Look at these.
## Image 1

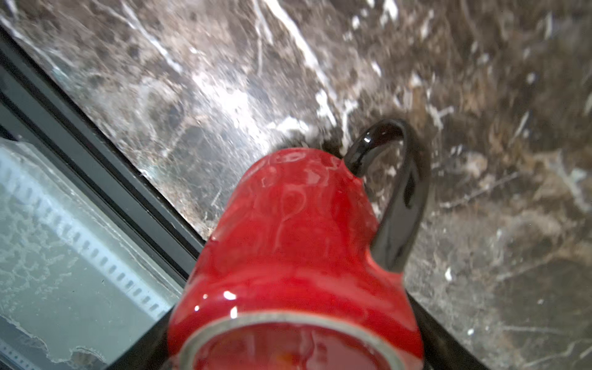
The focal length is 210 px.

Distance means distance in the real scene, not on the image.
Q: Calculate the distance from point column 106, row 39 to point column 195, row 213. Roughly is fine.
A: 12 centimeters
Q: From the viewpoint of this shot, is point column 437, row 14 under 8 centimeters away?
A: no
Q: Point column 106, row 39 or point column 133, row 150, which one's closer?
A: point column 106, row 39
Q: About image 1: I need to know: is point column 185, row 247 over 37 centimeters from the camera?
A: no
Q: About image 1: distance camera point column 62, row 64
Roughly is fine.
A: 14 centimeters
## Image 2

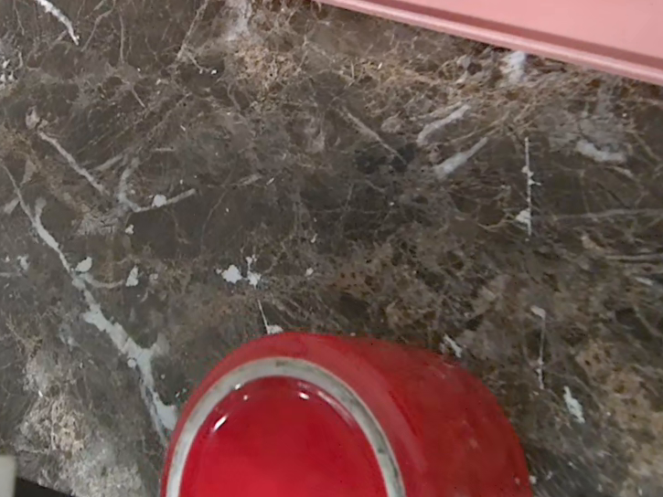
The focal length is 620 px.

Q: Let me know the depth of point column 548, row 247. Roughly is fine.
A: 22 centimeters
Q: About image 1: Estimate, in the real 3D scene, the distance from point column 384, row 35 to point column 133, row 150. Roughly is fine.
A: 19 centimeters
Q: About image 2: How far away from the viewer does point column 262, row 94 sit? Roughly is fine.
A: 30 centimeters
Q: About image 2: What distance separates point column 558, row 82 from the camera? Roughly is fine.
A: 23 centimeters
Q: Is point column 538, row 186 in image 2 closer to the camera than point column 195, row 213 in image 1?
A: no
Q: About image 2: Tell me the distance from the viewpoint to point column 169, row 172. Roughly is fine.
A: 31 centimeters
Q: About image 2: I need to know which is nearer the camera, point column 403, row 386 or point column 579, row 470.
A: point column 403, row 386
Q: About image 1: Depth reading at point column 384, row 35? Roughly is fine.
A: 11 centimeters
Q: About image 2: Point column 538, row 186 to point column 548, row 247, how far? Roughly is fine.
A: 2 centimeters
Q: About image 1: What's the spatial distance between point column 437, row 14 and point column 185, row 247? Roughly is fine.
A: 23 centimeters
